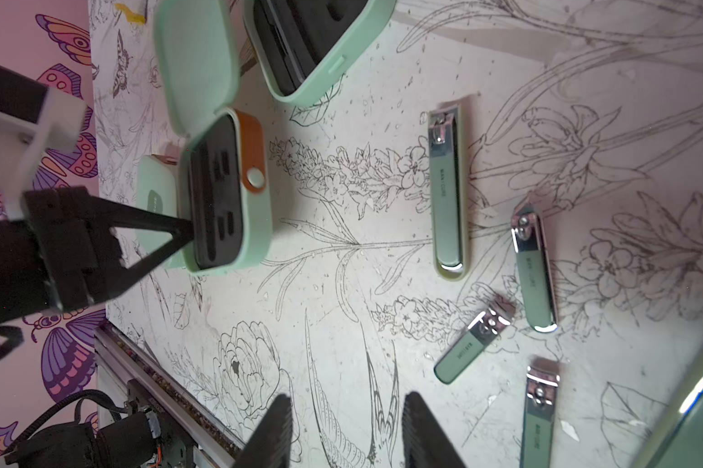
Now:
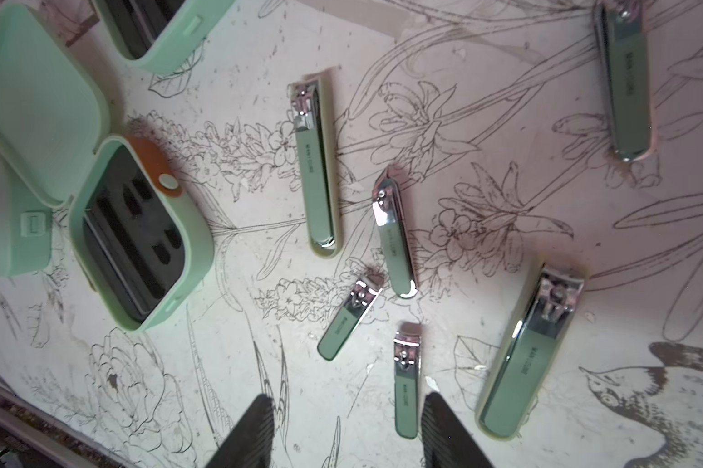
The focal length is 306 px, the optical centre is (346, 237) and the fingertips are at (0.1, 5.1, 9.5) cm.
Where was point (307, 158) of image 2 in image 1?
[440, 182]
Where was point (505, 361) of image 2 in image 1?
[678, 423]
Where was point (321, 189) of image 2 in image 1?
[452, 213]
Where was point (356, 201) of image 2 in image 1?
[489, 226]
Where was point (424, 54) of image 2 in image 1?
[580, 77]
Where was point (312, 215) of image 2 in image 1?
[439, 237]
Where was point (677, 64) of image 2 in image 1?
out of view
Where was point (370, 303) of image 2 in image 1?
[499, 332]
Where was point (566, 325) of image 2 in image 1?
out of view
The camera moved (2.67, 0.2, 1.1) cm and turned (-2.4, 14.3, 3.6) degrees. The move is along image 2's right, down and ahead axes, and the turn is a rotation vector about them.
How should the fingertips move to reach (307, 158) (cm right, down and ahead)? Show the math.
Match in image 1: (440, 182)
Lens distortion: small
Corrected for the turn = (440, 182) rotated by (2.4, -14.3, -3.6) degrees = (357, 168)
Disparity in x = 357 − 307 = 50 px
Pixels from centre = 357 − 346 = 11 px
Depth = (focal length × move right − pixels from centre × move ahead) / disparity = (306 × 2.67 − 11 × 1.1) / 50 = (817.02 − 12.1) / 50 = 804.92 / 50 = 16.1 cm
Right of the camera ≈ -2.1 cm
Down from the camera ≈ -3.9 cm
Offset = (right, down, depth) − fingertips = (-2.1, -3.9, 16.1) − (0.1, 5.1, 9.5) = (-2.2, -9.0, 6.6) cm
Between the fingers? no
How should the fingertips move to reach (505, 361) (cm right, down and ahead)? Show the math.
Match in image 1: (678, 423)
Lens distortion: small
Corrected for the turn = (678, 423) rotated by (2.4, -14.3, -3.6) degrees = (548, 358)
Disparity in x = 548 − 505 = 43 px
Pixels from centre = 548 − 346 = 202 px
Depth = (focal length × move right − pixels from centre × move ahead) / disparity = (306 × 2.67 − 202 × 1.1) / 43 = (817.02 − 222.2) / 43 = 594.82 / 43 = 13.8 cm
Right of the camera ≈ 7.2 cm
Down from the camera ≈ 5.2 cm
Offset = (right, down, depth) − fingertips = (7.2, 5.2, 13.8) − (0.1, 5.1, 9.5) = (7.1, 0.1, 4.3) cm
Between the fingers? no
